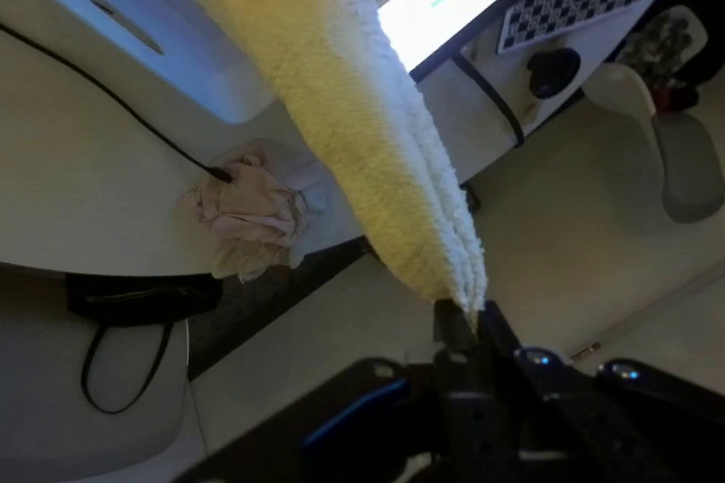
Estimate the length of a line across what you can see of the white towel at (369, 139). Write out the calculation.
Physical size ≈ 3.3 cm
Endpoints: (329, 168), (424, 102)
Apparent size = √((424 − 329)² + (168 − 102)²) = 116 px
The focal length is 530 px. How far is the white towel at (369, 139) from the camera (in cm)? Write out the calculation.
Depth = focal length × physical size ÷ apparent size = 530 × 3.3 ÷ 116 = 15.1 cm
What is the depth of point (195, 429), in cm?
230.0
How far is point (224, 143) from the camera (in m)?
0.791
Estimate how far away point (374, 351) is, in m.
2.053
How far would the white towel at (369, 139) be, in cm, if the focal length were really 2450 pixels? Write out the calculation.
Depth = focal length × physical size ÷ apparent size = 2450 × 3.3 ÷ 116 = 69.7 cm
